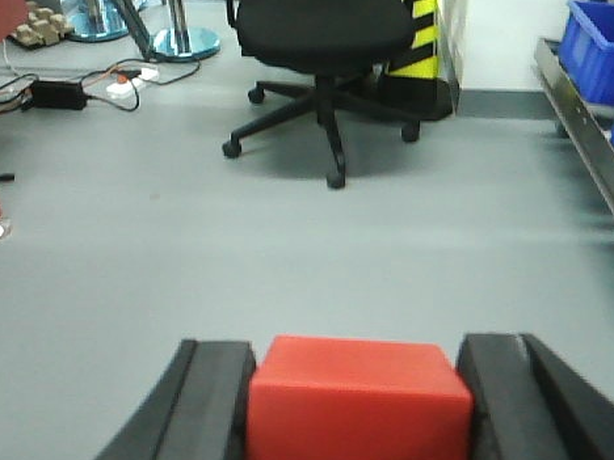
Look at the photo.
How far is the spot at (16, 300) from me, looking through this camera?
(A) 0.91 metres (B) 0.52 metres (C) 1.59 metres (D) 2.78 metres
(C) 1.59 metres
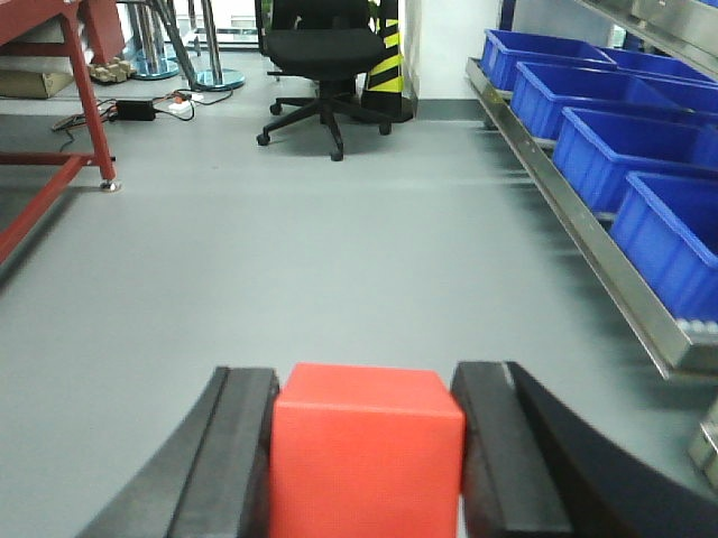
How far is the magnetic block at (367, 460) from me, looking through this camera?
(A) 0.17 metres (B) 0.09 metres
(B) 0.09 metres
